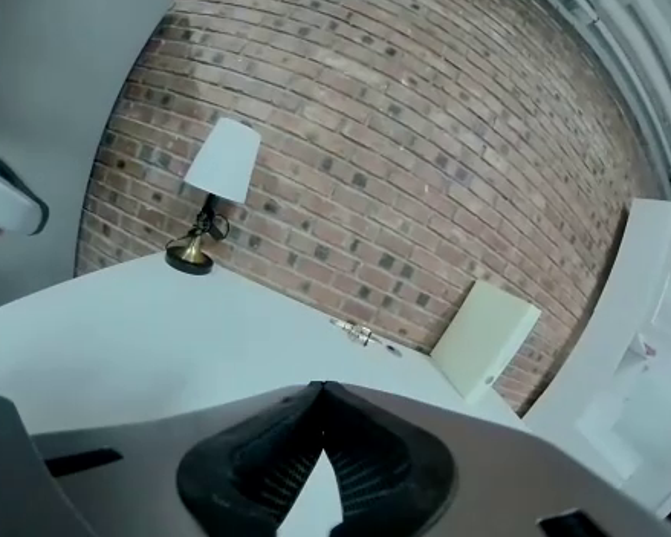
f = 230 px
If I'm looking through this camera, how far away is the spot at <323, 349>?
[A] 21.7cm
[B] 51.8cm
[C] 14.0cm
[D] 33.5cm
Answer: B
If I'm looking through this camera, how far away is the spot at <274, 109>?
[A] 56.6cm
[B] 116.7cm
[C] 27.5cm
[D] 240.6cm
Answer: A
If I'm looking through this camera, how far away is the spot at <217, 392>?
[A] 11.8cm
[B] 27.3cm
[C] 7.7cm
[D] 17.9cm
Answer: B
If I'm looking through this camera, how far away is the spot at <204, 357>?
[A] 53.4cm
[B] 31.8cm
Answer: B
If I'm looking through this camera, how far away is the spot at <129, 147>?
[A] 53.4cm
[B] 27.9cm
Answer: A
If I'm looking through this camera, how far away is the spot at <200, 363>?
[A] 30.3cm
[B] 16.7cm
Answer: A
